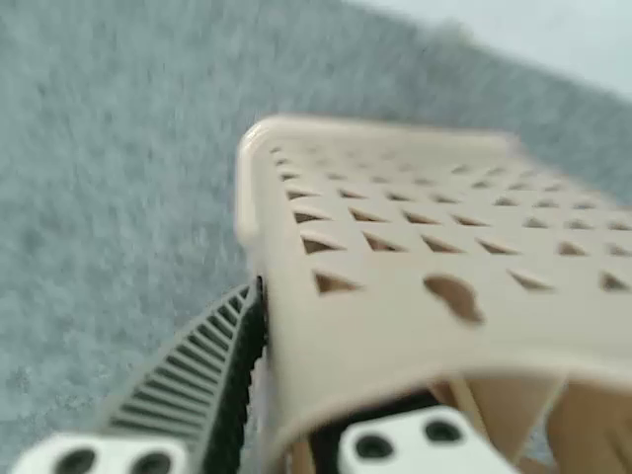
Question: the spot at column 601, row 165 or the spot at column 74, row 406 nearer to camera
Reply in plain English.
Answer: The spot at column 74, row 406 is nearer.

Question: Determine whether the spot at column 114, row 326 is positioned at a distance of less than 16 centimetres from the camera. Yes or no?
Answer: no

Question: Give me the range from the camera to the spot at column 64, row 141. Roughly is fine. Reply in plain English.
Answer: The camera is 22 centimetres from the spot at column 64, row 141.

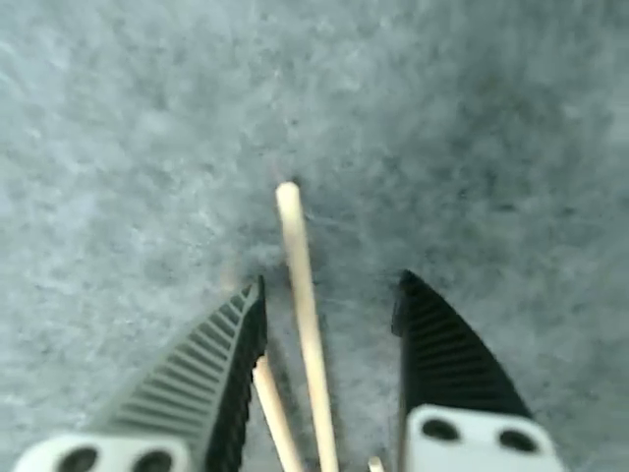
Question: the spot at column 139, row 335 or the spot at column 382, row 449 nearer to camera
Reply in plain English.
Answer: The spot at column 139, row 335 is nearer.

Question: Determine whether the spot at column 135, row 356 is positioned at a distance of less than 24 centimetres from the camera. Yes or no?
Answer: yes

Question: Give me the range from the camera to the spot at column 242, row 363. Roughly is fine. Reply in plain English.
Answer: The camera is 10 centimetres from the spot at column 242, row 363.

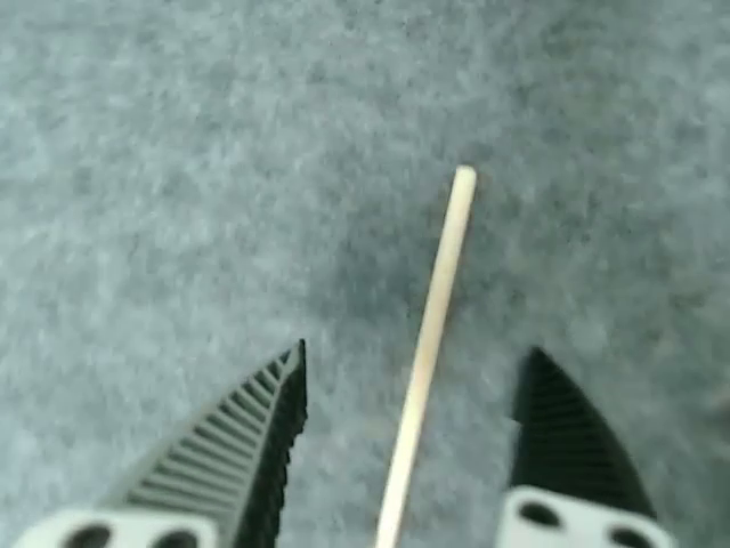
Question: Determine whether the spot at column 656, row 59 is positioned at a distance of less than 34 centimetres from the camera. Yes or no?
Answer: yes

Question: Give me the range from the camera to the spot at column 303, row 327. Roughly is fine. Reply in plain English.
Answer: The camera is 15 centimetres from the spot at column 303, row 327.

